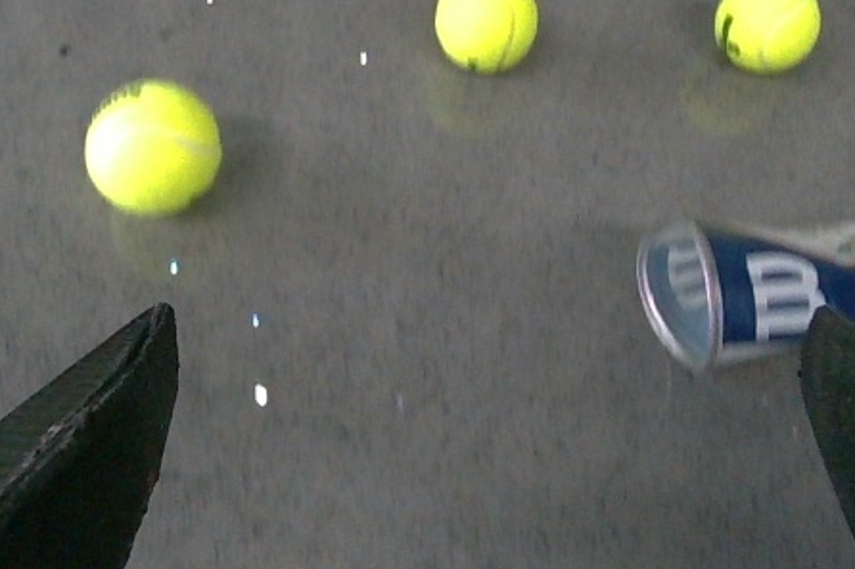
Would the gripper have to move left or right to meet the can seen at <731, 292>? Right
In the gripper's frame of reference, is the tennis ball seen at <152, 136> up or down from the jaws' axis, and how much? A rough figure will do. 10 cm down
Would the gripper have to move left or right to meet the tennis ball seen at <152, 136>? Left
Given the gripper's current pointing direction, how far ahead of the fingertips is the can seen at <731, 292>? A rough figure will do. 19 cm
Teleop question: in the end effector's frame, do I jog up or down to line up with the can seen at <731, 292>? Down
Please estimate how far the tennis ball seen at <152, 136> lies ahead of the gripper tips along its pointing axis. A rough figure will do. 26 cm
